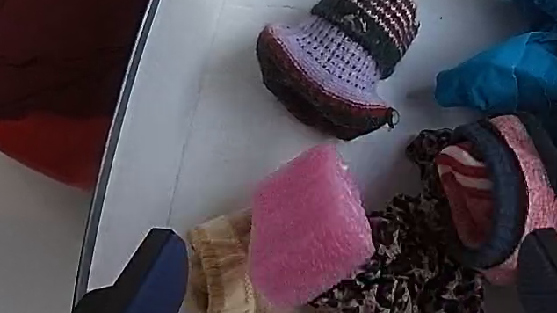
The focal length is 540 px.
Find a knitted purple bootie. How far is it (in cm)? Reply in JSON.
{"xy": [343, 46], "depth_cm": 23.6}
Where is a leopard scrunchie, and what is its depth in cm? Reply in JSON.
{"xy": [416, 293], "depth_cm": 21.7}
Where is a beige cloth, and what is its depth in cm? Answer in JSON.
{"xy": [234, 305], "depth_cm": 21.2}
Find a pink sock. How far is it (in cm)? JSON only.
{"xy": [518, 200], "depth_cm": 19.3}
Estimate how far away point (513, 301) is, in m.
0.257
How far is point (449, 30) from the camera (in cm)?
29.1
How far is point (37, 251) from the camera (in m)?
0.747
